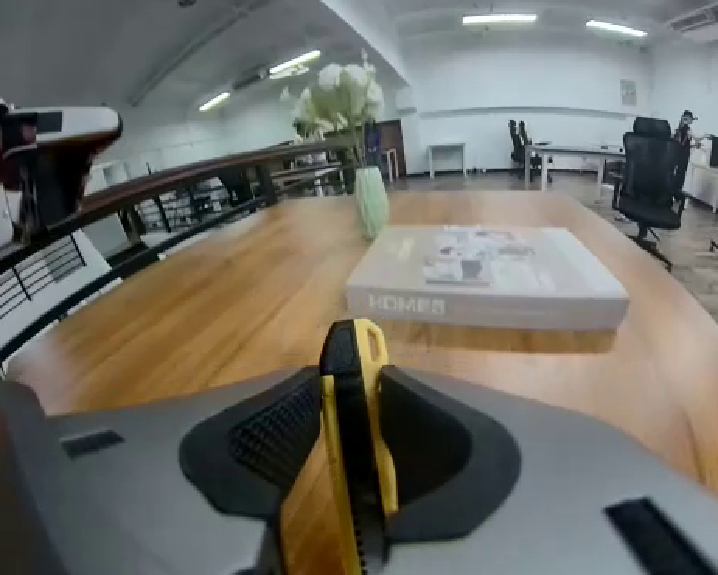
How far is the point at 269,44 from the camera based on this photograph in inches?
118.12

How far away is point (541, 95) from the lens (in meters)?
3.301

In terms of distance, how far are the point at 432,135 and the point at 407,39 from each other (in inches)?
92.04

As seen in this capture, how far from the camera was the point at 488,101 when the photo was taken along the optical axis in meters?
3.843

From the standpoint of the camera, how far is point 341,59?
403.5 centimetres

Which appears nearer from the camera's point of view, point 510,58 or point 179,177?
point 179,177

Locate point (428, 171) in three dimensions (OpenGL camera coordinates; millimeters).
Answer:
(1774, 2867, -5343)

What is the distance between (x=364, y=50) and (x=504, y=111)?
3816 mm

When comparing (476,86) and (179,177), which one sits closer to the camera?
(179,177)

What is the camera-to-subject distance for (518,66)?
308.4 cm

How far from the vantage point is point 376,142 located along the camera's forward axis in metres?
4.606

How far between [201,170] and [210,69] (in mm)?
5639

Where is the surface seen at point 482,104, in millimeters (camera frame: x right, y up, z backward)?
(2812, 3923, -3935)

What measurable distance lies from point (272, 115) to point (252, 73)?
115.7 cm

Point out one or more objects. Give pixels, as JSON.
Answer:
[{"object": "utility knife", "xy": [350, 466]}]

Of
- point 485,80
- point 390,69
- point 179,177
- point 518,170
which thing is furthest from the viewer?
point 518,170

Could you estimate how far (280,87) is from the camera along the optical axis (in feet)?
13.815

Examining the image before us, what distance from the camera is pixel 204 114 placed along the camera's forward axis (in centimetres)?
484.2
